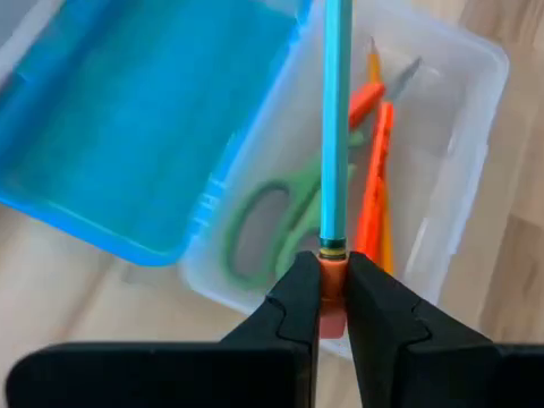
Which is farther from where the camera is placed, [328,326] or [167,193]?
[167,193]

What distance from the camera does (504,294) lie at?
216 millimetres

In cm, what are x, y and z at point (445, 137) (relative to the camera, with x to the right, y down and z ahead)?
(11.9, -4.6, 24.1)

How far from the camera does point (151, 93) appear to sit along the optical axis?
0.250 metres

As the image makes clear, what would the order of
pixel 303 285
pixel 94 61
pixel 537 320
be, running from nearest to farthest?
pixel 303 285
pixel 537 320
pixel 94 61

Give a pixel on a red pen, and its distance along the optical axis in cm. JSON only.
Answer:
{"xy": [362, 103], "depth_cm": 23.2}

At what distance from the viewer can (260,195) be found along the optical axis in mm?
231

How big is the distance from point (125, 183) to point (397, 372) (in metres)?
0.214

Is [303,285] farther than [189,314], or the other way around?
[189,314]

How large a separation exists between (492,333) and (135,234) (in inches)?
8.90

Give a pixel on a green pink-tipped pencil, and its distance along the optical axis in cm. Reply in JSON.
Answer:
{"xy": [337, 126], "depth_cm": 9.2}

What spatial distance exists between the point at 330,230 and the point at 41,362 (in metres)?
0.072

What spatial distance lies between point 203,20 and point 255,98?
71 millimetres

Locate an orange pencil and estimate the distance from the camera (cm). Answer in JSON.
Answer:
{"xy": [376, 170], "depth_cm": 22.1}

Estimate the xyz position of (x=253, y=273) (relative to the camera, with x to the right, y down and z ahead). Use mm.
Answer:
(-11, 42, 223)

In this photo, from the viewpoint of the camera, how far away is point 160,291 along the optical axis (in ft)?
0.733

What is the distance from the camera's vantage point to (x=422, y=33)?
0.235 metres

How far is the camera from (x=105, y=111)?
9.78 inches

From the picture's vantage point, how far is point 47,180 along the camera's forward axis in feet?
0.783

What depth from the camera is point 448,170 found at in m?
0.236
